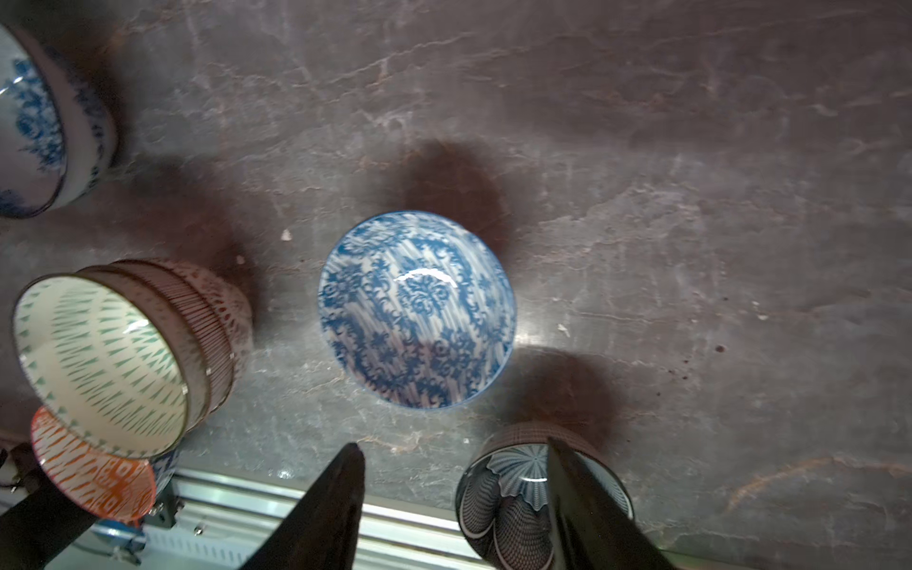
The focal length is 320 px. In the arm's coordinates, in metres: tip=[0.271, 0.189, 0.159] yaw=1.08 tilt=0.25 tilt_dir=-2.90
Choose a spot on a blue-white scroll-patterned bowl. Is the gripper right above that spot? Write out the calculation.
Blue-white scroll-patterned bowl: pixel (416, 293)
Going straight down, the gripper lands at: (484, 305)
Error right in the image ≈ -0.051 m
Error up in the image ≈ 0.001 m
Image right, in the arm's axes = (cos(yaw), sin(yaw)) = (cos(1.08), sin(1.08)) = (0.471, 0.882)
Image up, in the arm's axes = (-sin(yaw), cos(yaw)) = (-0.882, 0.471)
Move = error right * image right + error up * image up = -0.051 * (0.471, 0.882) + 0.001 * (-0.882, 0.471) = (-0.025, -0.045) m
Goal = tip + move = (0.271, 0.189) + (-0.025, -0.045) = (0.246, 0.144) m
Distance to move = sqrt((-0.025)^2 + (-0.045)^2) = 0.051 m
Lined up (within 0.02 m)? 0.051 >= 0.02, so no
